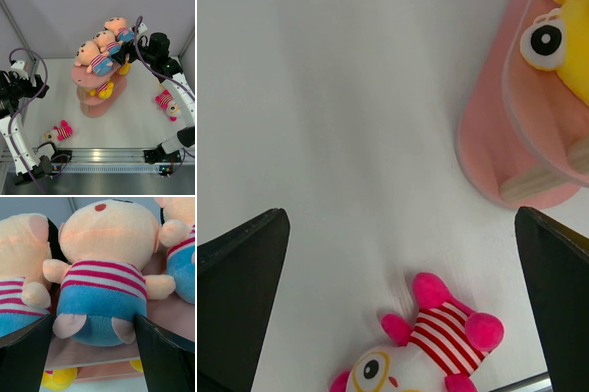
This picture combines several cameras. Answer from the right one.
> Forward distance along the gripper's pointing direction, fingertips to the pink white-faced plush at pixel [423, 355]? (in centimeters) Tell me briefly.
About 3.0 cm along the axis.
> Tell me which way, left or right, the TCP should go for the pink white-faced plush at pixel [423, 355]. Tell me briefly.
The pink white-faced plush at pixel [423, 355]? right.
